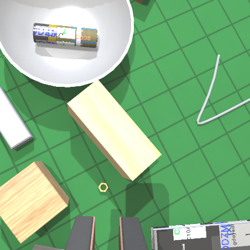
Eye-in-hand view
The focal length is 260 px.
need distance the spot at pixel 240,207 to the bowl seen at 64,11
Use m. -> It's about 0.32 meters.
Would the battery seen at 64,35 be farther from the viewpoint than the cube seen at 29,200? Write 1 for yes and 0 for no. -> 1
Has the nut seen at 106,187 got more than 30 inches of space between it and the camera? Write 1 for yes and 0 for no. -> 0
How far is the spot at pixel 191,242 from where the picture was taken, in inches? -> 12 inches, roughly.
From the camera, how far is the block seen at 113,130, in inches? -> Maybe 10 inches.
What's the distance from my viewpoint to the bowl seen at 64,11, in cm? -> That's 31 centimeters.
